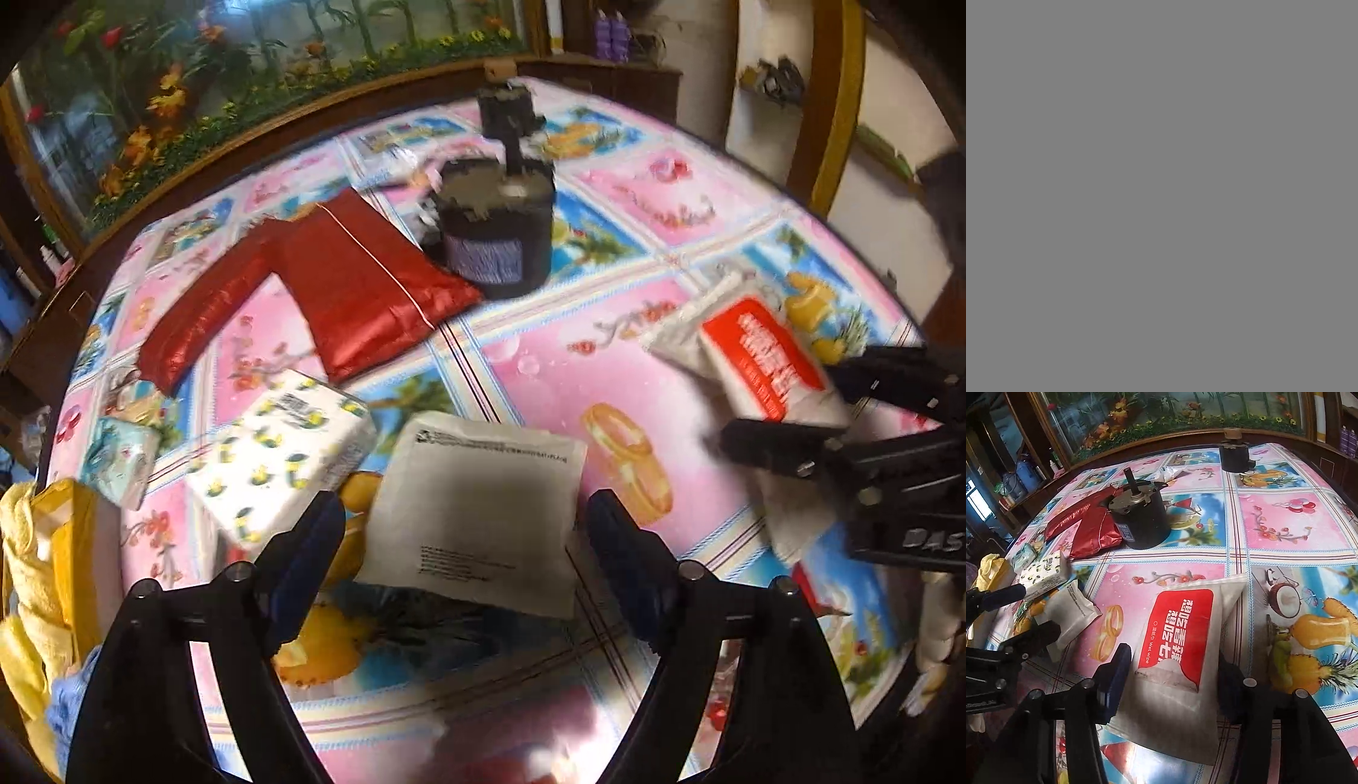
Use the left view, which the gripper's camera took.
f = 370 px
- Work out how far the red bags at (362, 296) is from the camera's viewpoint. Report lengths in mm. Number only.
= 178
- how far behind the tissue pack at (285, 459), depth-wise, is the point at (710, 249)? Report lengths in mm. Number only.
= 74
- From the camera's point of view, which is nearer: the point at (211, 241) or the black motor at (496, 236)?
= black motor at (496, 236)
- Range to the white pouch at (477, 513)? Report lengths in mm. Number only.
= 134
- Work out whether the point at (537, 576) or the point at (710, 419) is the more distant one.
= point at (710, 419)
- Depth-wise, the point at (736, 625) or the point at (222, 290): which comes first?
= point at (736, 625)
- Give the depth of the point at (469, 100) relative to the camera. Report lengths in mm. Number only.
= 454
